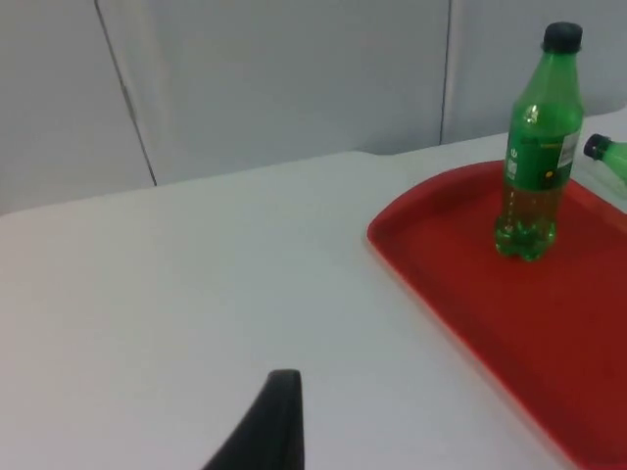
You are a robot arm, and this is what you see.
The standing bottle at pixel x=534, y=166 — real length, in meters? Roughly 0.236 m.
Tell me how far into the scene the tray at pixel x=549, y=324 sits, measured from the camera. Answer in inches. Somewhere near 22.3 in.
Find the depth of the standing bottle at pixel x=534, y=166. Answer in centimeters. It's roughly 55.0 cm from the lens.
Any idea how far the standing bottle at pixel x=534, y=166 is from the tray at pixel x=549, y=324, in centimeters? Just about 14.8 cm.
